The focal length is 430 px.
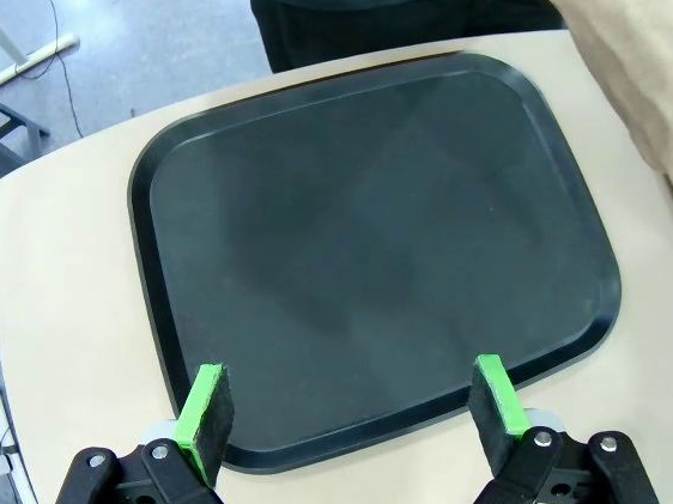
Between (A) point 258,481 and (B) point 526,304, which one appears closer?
(A) point 258,481

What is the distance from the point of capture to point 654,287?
0.307m

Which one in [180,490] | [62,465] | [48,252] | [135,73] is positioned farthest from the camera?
[135,73]

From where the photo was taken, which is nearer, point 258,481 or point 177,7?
point 258,481

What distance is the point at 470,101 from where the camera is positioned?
1.104ft

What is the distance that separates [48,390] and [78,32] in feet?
5.494

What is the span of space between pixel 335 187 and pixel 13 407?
0.325 m

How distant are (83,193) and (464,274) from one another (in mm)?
309

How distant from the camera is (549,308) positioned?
0.299 m

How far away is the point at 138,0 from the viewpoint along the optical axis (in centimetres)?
139.8

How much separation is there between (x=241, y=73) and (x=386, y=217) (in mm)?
1198

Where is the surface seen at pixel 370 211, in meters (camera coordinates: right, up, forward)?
(0.025, 0.030, 0.313)

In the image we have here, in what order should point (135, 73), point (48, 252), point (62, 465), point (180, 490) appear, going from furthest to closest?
point (135, 73), point (48, 252), point (62, 465), point (180, 490)

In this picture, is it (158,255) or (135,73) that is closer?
(158,255)

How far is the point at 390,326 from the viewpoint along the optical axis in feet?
0.967

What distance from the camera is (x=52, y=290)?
29.6 cm

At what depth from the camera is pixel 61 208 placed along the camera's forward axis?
1.021 feet

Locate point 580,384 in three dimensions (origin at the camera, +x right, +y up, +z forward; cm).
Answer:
(18.8, -10.3, 28.9)

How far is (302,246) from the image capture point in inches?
12.05

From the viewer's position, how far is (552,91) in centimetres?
34.8

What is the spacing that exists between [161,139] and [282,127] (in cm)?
9.7

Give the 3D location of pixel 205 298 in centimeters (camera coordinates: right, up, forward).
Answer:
(-9.3, -3.3, 29.6)

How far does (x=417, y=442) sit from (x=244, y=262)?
6.91 inches
